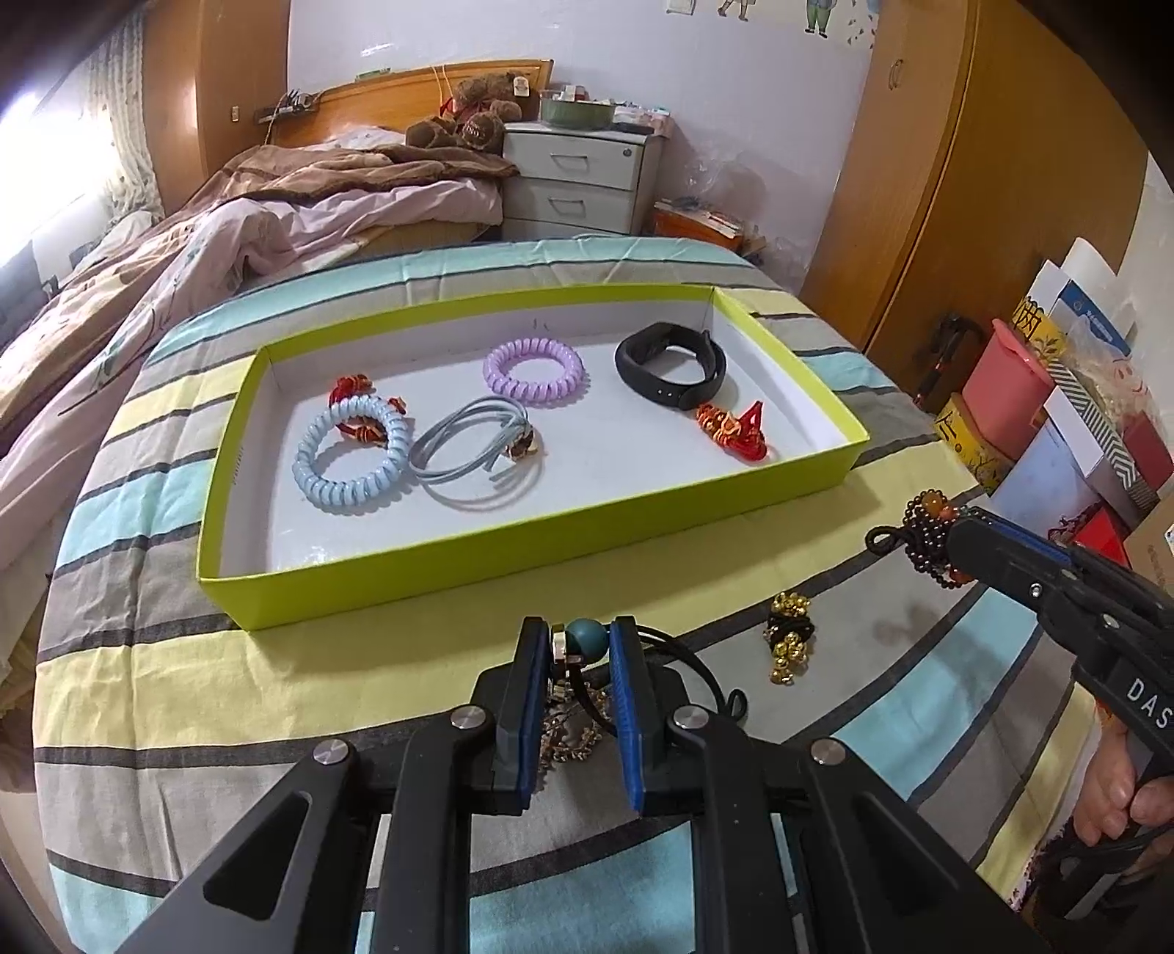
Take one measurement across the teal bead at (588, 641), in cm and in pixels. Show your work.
True size ≈ 1.3 cm
Edge pixels: (584, 618), (593, 662)
Apparent size = sqrt((593 - 584)^2 + (662 - 618)^2) = 45 px
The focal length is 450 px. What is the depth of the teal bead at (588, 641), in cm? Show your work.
Depth = focal length * true size / apparent size = 450 * 1.3 / 45 = 13.0 cm
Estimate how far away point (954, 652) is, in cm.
15.0
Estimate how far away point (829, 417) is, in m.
0.204
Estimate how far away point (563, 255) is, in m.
0.345
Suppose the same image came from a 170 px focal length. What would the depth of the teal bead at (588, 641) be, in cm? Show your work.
Depth = focal length * true size / apparent size = 170 * 1.3 / 45 = 4.9 cm
